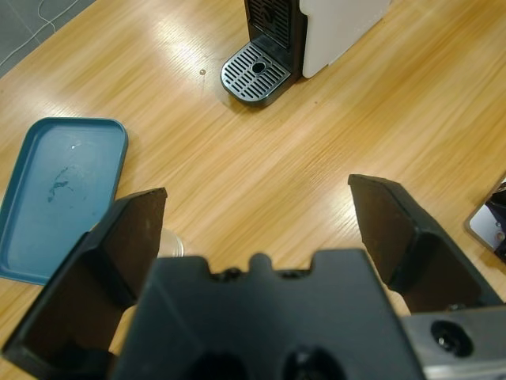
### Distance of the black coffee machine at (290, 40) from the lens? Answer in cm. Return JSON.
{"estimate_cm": 27.9}

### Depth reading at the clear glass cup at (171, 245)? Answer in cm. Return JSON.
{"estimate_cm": 30.4}

